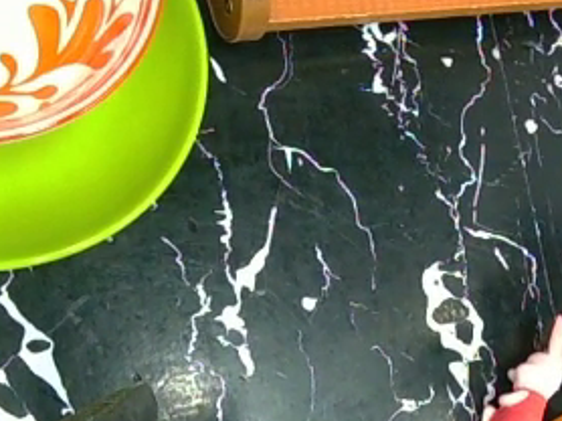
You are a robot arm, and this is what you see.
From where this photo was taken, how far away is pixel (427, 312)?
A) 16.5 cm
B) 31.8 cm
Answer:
B
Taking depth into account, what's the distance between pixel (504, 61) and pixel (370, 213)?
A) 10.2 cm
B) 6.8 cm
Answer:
A
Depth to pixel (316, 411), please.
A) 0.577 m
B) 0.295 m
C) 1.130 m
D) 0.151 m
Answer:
B
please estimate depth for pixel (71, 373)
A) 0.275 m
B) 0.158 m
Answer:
A
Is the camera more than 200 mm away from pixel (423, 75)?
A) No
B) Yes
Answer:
B
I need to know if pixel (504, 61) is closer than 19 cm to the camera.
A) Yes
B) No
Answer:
B
